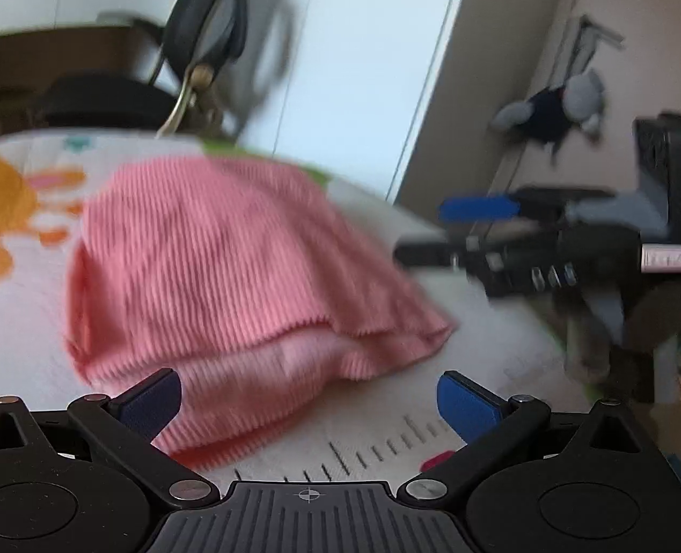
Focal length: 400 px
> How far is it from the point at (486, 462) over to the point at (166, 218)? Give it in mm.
I'd say 184 mm.
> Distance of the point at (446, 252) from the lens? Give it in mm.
201 mm.
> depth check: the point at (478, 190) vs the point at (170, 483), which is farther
That's the point at (478, 190).
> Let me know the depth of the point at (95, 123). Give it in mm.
Its depth is about 767 mm.
